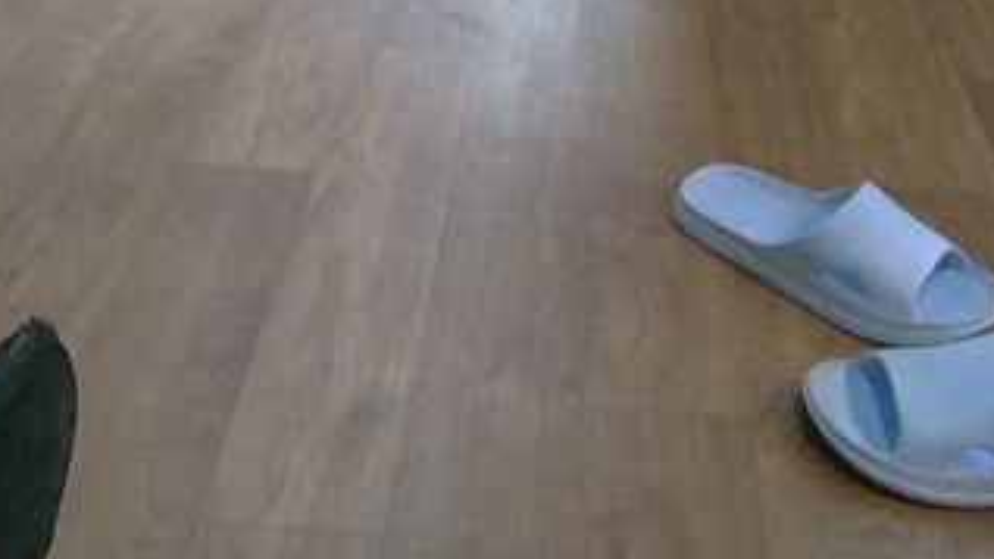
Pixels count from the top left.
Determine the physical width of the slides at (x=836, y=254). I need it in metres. ~0.096m
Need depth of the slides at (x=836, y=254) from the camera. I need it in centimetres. ~81.9cm
